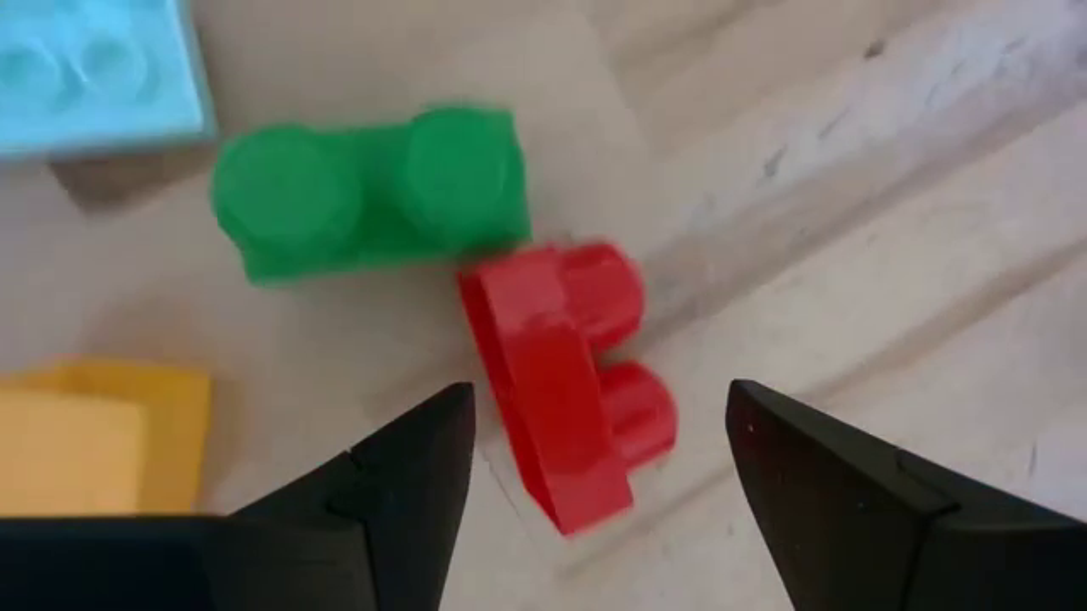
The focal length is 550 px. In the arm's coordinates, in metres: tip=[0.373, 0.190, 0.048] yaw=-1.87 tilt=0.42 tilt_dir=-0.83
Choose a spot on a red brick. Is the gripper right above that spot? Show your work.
Red brick: pixel (569, 399)
Spot straight below the gripper: (585, 396)
Gap right in the image ≈ -0.003 m
Gap up in the image ≈ -0.001 m
Image right, in the arm's axes = (cos(yaw), sin(yaw)) = (cos(-1.87), sin(-1.87)) = (-0.295, -0.956)
Image up, in the arm's axes = (-sin(yaw), cos(yaw)) = (0.956, -0.295)
Move = gap right × image right + gap up × image up = -0.003 × (-0.295, -0.956) + (-0.001) × (0.956, -0.295) = (0.000, 0.003) m
New position = tip + move = (0.373, 0.190) + (0.000, 0.003) = (0.373, 0.193) m
Length of the move = √(0.000² + 0.003²) = 0.003 m
Lined up (within 0.02 m)? 0.003 < 0.02, so yes
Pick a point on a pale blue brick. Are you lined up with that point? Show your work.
Pale blue brick: pixel (94, 70)
Spot straight below the gripper: (585, 396)
Gap right in the image ≈ -0.100 m
Gap up in the image ≈ 0.067 m
Image right, in the arm's axes = (cos(yaw), sin(yaw)) = (cos(-1.87), sin(-1.87)) = (-0.295, -0.956)
Image up, in the arm's axes = (-sin(yaw), cos(yaw)) = (0.956, -0.295)
Move = gap right × image right + gap up × image up = -0.100 × (-0.295, -0.956) + 0.067 × (0.956, -0.295) = (0.094, 0.076) m
New position = tip + move = (0.373, 0.190) + (0.094, 0.076) = (0.467, 0.266) m
Length of the move = √(0.094² + 0.076²) = 0.121 m
Lined up (within 0.02 m)? 0.121 ≥ 0.02, so no
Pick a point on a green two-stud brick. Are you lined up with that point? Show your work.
Green two-stud brick: pixel (366, 190)
Spot straight below the gripper: (585, 396)
Gap right in the image ≈ -0.044 m
Gap up in the image ≈ 0.042 m
Image right, in the arm's axes = (cos(yaw), sin(yaw)) = (cos(-1.87), sin(-1.87)) = (-0.295, -0.956)
Image up, in the arm's axes = (-sin(yaw), cos(yaw)) = (0.956, -0.295)
Move = gap right × image right + gap up × image up = -0.044 × (-0.295, -0.956) + 0.042 × (0.956, -0.295) = (0.053, 0.030) m
New position = tip + move = (0.373, 0.190) + (0.053, 0.030) = (0.426, 0.220) m
Length of the move = √(0.053² + 0.030²) = 0.061 m
Lined up (within 0.02 m)? 0.061 ≥ 0.02, so no
